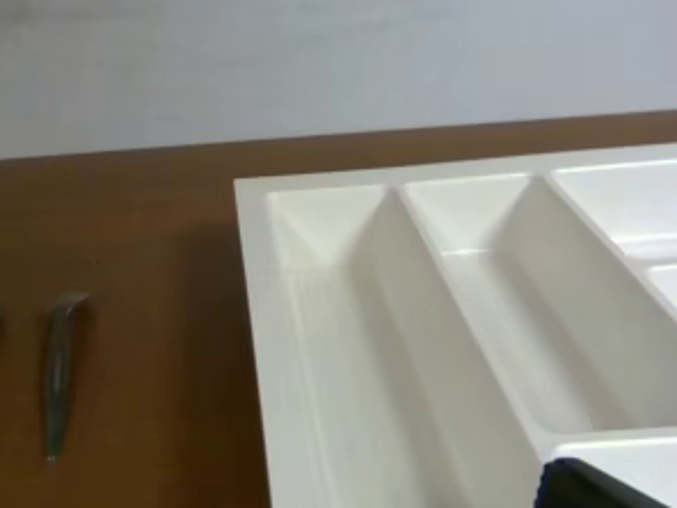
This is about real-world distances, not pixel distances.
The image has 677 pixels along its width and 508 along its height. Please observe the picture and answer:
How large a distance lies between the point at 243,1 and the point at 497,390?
39.1cm

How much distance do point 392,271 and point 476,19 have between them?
0.278m

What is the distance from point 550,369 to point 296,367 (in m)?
0.149

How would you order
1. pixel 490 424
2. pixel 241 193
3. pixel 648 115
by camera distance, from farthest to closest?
pixel 648 115
pixel 241 193
pixel 490 424

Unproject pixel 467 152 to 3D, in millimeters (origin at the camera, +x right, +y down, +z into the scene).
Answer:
(98, -81, 615)

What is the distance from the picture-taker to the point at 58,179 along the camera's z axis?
563 mm

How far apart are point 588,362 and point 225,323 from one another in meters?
0.183

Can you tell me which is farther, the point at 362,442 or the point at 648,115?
the point at 648,115

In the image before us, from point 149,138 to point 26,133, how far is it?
0.105 metres

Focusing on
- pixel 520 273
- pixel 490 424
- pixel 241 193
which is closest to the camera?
pixel 490 424

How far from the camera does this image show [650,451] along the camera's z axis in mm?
274

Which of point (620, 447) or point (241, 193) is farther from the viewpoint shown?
point (241, 193)

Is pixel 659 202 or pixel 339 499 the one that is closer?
pixel 339 499

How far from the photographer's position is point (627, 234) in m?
0.484

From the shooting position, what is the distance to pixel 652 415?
13.71 inches

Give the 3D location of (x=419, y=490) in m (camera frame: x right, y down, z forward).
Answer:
(0.031, 0.097, 0.320)

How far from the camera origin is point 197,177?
57.0cm

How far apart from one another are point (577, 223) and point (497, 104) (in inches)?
10.22

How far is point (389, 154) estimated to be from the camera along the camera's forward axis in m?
0.610

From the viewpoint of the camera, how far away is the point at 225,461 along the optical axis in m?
0.324

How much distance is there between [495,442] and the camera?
303 millimetres

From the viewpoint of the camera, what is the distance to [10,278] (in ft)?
1.444

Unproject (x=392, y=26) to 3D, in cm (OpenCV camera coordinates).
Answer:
(4.0, -18.1, 60.4)
